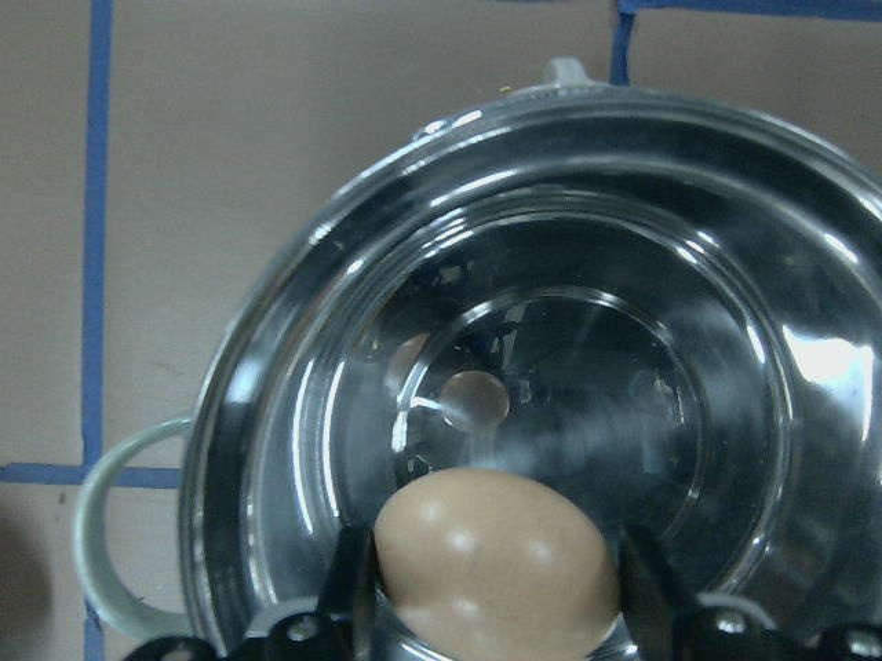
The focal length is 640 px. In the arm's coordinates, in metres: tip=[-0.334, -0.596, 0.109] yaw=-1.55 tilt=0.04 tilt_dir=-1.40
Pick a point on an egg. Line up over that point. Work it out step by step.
Egg: at (495, 557)
Spot straight below the gripper: (494, 561)
Error right in the picture ≈ -0.003 m
Error up in the picture ≈ 0.011 m
Picture right, in the arm's axes = (cos(yaw), sin(yaw)) = (cos(-1.55), sin(-1.55)) = (0.021, -1.000)
Picture up, in the arm's axes = (-sin(yaw), cos(yaw)) = (1.000, 0.021)
Move = error right × picture right + error up × picture up = -0.003 × (0.021, -1.000) + 0.011 × (1.000, 0.021) = (0.011, 0.003) m
Target = tip + move = (-0.334, -0.596) + (0.011, 0.003) = (-0.323, -0.593) m
Length of the move = √(0.011² + 0.003²) = 0.011 m
Lined up before the move (within 0.02 m)? 0.011 < 0.02, so yes
